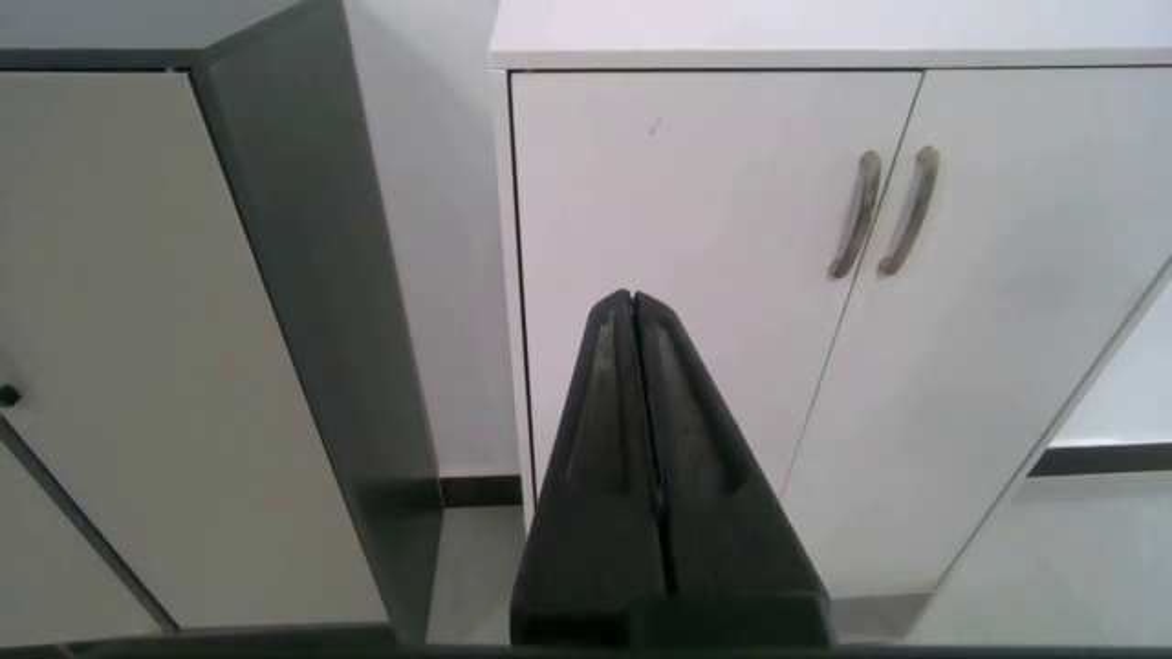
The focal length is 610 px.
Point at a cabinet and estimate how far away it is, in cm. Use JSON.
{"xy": [715, 220], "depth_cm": 37.5}
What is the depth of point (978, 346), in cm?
45.7
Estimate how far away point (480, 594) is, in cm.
84.9
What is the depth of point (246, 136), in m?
0.352
